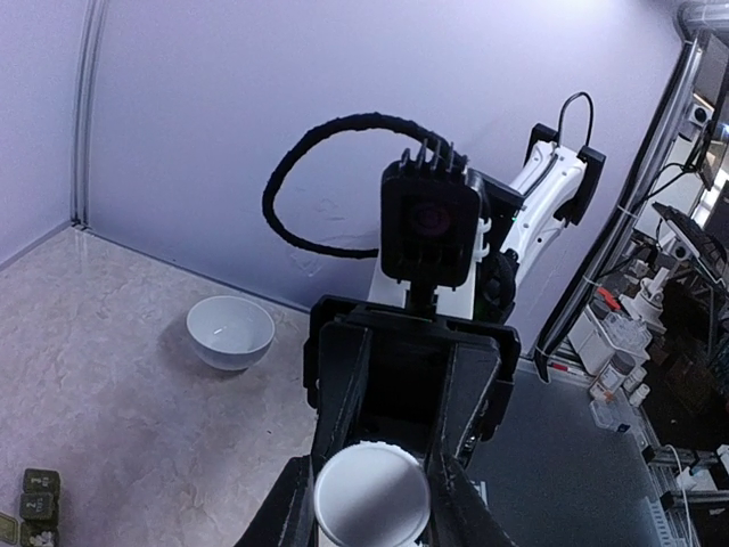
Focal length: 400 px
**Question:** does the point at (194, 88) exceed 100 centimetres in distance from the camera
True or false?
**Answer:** False.

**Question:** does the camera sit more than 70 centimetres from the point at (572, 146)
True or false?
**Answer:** False.

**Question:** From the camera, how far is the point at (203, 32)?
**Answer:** About 55.2 centimetres.

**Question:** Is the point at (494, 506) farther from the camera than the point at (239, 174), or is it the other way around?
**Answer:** The point at (239, 174).

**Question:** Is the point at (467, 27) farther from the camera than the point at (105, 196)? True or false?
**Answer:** False.

